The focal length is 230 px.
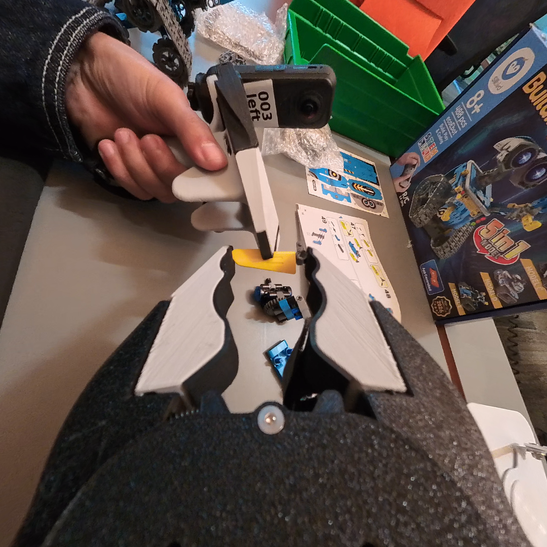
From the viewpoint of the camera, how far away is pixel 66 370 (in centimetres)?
16.3

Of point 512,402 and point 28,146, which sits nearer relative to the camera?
point 28,146

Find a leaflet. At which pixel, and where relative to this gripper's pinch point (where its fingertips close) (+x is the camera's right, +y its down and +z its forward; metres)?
(346, 245), offset (0.103, -0.024, 0.169)

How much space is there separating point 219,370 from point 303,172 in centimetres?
34.4

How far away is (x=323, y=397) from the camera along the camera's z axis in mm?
59

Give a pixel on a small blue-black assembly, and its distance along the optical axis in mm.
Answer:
(278, 302), 216 mm

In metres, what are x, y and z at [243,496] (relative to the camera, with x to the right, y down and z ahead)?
(-0.005, 0.040, 0.041)

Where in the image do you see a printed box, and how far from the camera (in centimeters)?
[488, 192], 30.1 centimeters

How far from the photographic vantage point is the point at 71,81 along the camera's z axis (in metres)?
0.161

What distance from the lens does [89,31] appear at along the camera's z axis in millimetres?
152

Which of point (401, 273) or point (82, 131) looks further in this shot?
point (401, 273)

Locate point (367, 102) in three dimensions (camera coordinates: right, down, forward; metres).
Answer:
(0.154, -0.280, 0.376)

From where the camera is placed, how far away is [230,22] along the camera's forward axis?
14.73 inches

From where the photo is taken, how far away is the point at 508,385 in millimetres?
378

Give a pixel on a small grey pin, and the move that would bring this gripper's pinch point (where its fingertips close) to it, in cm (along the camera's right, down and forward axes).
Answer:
(300, 254), offset (1.7, 0.4, -1.4)

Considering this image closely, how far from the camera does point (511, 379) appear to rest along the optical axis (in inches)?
15.30

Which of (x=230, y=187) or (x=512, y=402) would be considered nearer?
(x=230, y=187)

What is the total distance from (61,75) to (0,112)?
1.97 inches

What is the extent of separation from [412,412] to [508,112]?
1.384 ft

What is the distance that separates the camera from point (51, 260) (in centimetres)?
18.2

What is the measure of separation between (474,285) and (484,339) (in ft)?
0.536
